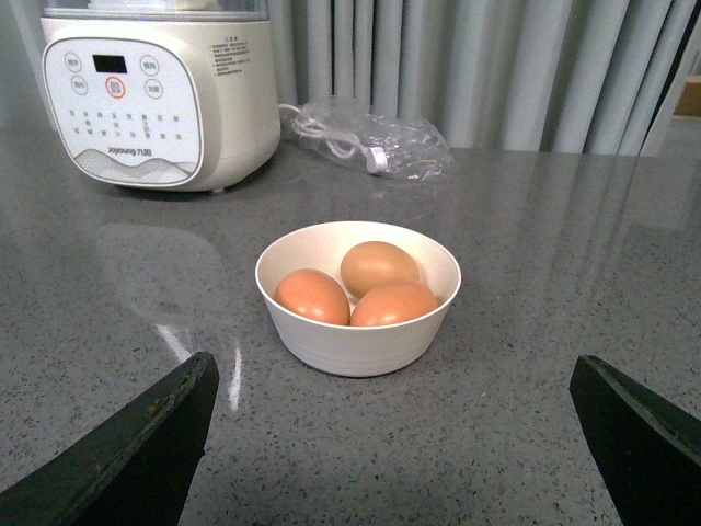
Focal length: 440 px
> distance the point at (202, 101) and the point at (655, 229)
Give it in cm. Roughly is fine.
Straight line: 44 cm.
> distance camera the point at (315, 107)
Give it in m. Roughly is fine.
0.62 m or so.
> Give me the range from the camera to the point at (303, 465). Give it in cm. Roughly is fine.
Depth: 20 cm.
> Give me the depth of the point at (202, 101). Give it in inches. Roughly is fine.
15 in or so.
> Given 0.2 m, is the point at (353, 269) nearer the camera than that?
no
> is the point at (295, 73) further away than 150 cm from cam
no
